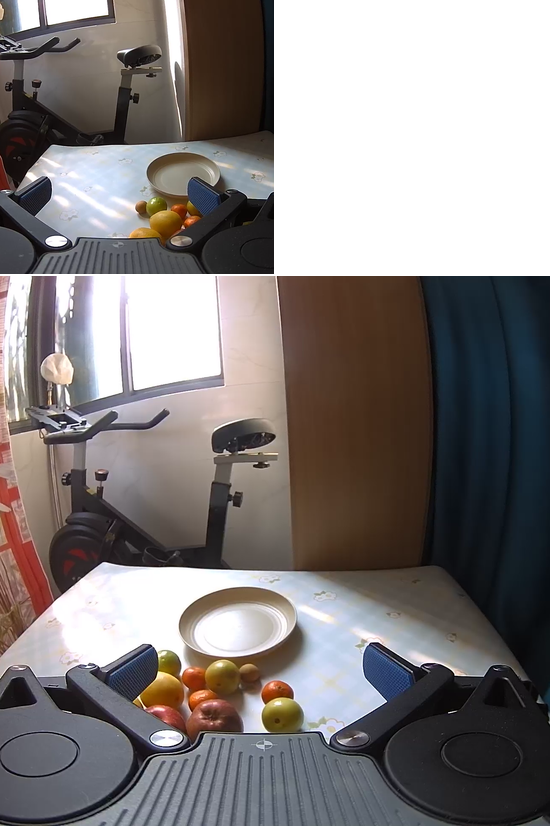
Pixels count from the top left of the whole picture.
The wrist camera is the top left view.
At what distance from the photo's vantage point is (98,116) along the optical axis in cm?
137.1

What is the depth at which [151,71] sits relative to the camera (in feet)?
3.248

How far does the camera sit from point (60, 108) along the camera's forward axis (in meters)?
1.339

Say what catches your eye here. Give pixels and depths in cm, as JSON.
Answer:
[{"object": "yellow lemon", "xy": [164, 222], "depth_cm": 36.4}, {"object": "cream plate", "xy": [182, 171], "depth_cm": 57.9}]

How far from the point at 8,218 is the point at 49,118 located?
3.542ft

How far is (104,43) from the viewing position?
1181 millimetres

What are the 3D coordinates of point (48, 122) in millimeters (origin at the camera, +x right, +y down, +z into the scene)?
(-469, -75, 1057)

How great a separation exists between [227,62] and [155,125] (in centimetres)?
78.8

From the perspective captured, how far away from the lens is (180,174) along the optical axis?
567 mm

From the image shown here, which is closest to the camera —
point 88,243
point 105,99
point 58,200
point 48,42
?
point 88,243

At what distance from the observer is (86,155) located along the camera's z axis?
2.329 feet

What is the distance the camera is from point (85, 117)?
1.370 meters

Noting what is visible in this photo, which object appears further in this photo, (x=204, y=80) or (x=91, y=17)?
(x=91, y=17)

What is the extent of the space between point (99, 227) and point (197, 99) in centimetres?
53.2

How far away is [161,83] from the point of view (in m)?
1.298

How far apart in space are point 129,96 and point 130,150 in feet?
1.290

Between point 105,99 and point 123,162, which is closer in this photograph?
point 123,162

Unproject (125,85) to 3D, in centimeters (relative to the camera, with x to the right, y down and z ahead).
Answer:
(-5.7, -25.4, 101.8)
